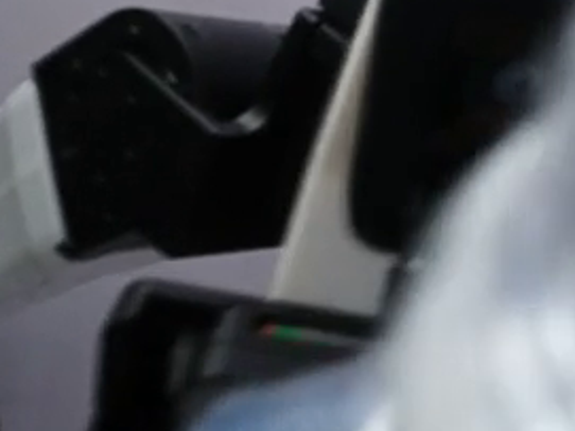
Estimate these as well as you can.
**Question:** In this picture, how far from the camera is the point at 15,28?
**Answer:** Roughly 60.1cm.

**Question:** In this picture, how far from the camera is the point at 472,83?
**Answer:** Roughly 12.6cm.

**Question:** In this picture, how far from the camera is the point at 192,234?
**Answer:** Roughly 28.0cm.

**Question:** In this picture, how far from the camera is the point at 198,132?
**Answer:** Roughly 27.0cm.

